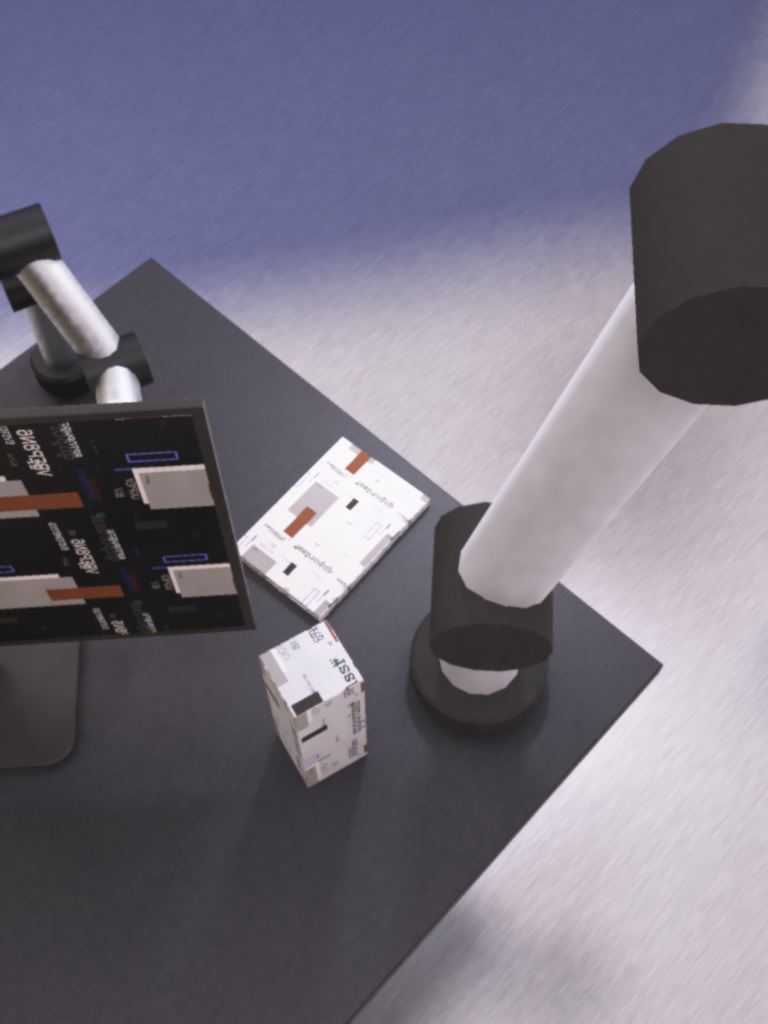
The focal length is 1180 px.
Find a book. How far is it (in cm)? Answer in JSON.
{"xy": [331, 528], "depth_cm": 131.3}
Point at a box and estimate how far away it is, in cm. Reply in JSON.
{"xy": [316, 702], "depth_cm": 101.0}
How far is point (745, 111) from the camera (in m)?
2.846
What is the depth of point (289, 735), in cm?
111.1
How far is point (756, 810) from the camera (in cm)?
202.7
